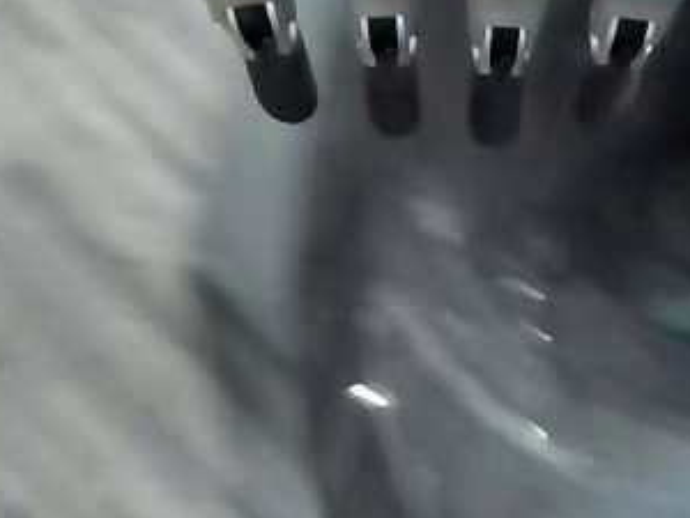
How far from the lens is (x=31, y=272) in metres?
0.655

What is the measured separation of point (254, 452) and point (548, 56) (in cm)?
44.8

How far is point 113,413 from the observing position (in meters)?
0.612

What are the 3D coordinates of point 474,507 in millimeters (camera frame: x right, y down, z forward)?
(60, 115, 310)

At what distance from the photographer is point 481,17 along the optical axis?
0.131 meters

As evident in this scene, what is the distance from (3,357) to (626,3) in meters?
0.604

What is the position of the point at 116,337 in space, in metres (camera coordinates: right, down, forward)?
(-0.195, 0.069, 0.645)

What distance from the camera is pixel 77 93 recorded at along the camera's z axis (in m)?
0.758

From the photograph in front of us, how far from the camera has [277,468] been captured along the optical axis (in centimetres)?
62.3

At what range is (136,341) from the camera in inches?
25.39

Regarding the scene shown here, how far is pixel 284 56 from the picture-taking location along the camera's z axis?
129 millimetres

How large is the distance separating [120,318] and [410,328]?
0.386 m

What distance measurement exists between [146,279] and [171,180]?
0.117 m

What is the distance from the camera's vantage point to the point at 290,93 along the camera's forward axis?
14.0 centimetres

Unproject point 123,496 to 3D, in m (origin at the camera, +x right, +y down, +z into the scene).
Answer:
(-0.173, 0.190, 0.583)

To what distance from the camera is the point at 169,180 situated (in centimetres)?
73.8

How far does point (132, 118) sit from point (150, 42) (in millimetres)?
108

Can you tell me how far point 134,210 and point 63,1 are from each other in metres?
0.263
